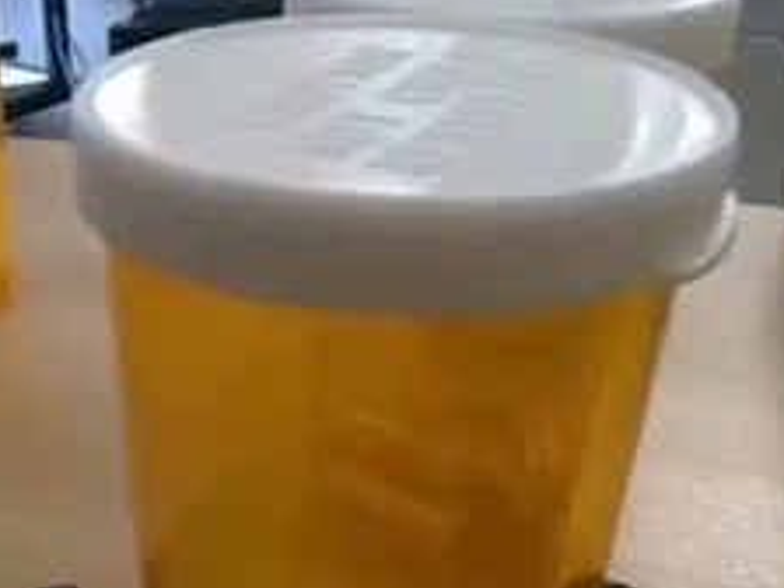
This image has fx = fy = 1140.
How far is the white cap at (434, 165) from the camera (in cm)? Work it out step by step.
Actual size ≈ 3.9 cm
Edge pixels: (76, 152), (730, 177)
Size in the image = √((730 − 76)² + (177 − 152)²) = 654 px
Distance = focal length × actual size / size in the image = 1140 × 3.9 / 654 = 6.8 cm
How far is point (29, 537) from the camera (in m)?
0.143
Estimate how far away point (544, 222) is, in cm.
6.0
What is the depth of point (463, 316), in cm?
6.3
